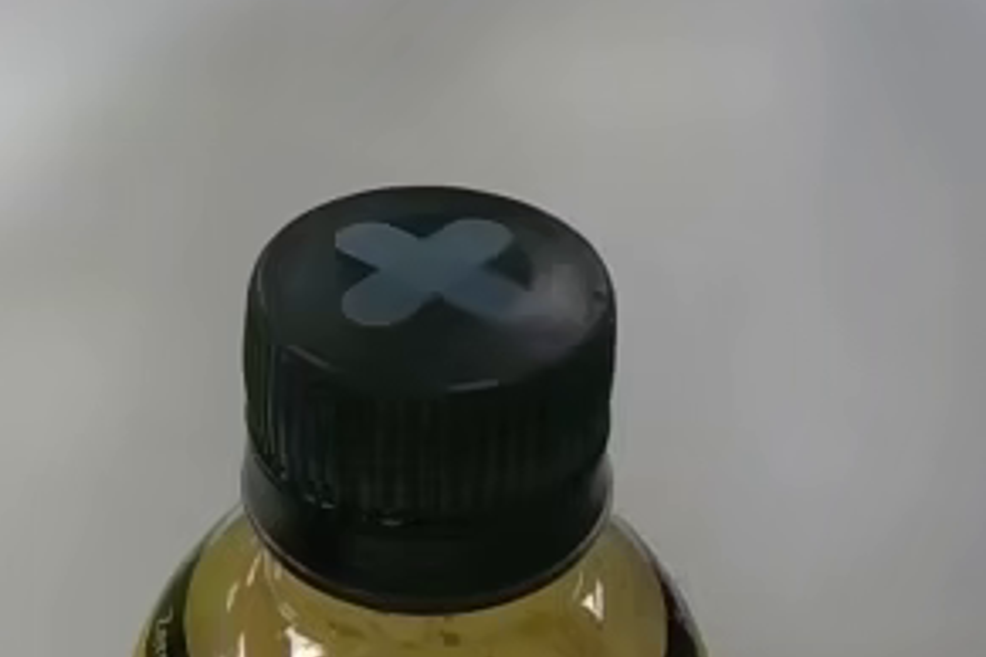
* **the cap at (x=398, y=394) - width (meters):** 0.029
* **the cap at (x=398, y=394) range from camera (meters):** 0.097
